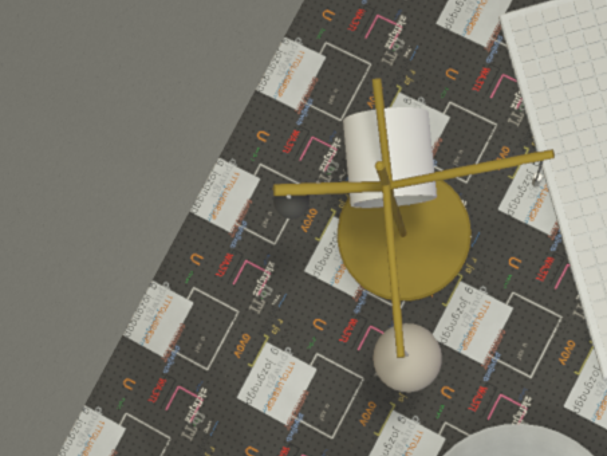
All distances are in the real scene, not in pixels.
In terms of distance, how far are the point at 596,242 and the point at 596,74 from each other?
193 millimetres

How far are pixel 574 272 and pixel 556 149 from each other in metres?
0.141

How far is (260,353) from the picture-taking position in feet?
4.216

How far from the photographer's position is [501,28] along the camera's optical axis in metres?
1.304

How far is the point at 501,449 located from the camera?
1.218 m

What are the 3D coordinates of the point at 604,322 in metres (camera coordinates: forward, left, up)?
(1.218, -0.333, -0.104)

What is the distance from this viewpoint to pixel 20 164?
2.382 meters

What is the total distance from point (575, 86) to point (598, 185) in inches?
4.63

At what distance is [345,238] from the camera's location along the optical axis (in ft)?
4.196

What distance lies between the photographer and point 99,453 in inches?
50.91

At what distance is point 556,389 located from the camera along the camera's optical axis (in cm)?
123.1

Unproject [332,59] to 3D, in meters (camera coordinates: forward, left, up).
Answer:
(1.330, -0.035, 0.200)

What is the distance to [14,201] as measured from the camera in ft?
7.777

